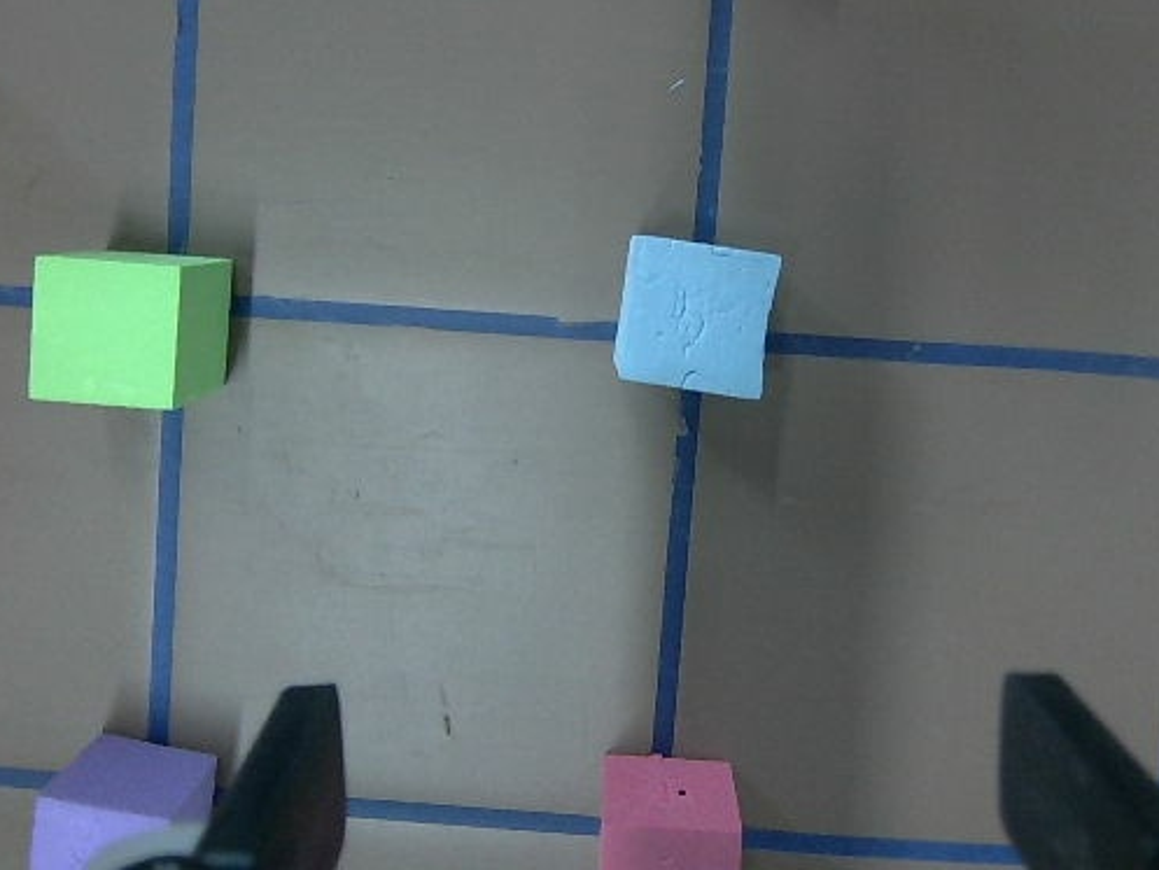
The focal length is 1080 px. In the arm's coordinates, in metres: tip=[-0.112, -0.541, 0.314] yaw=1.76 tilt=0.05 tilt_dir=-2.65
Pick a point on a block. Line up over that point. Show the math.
Block: pixel (696, 304)
Where the gripper would land: (624, 392)
Gap right in the image: about 0.029 m
Gap up in the image: about 0.043 m
Image right, in the arm's axes = (cos(yaw), sin(yaw)) = (cos(1.76), sin(1.76)) = (-0.188, 0.982)
Image up, in the arm's axes = (-sin(yaw), cos(yaw)) = (-0.982, -0.188)
Move = gap right * image right + gap up * image up = 0.029 * (-0.188, 0.982) + 0.043 * (-0.982, -0.188) = (-0.048, 0.020) m
Target = tip + move = (-0.112, -0.541) + (-0.048, 0.020) = (-0.160, -0.521) m
Length of the move = sqrt((-0.048)^2 + 0.020^2) = 0.052 m
Lined up before moving (within 0.02 m)? 0.052 >= 0.02, so no
